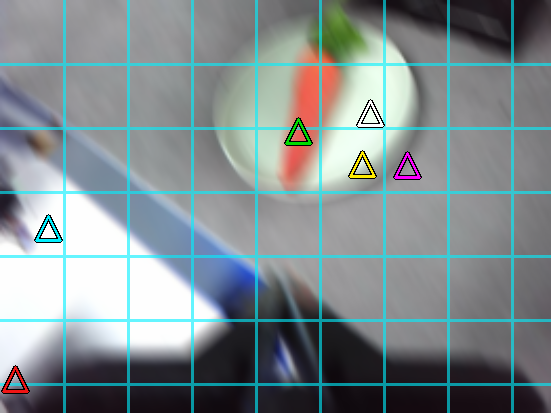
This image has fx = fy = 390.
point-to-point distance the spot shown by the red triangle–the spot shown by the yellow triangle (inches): 17
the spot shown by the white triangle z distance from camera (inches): 16
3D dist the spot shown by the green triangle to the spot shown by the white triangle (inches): 3
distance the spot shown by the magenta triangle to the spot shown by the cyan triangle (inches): 16
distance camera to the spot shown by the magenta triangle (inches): 15
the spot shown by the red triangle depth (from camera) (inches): 16
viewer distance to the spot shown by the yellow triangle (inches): 15
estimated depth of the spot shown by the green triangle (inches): 15
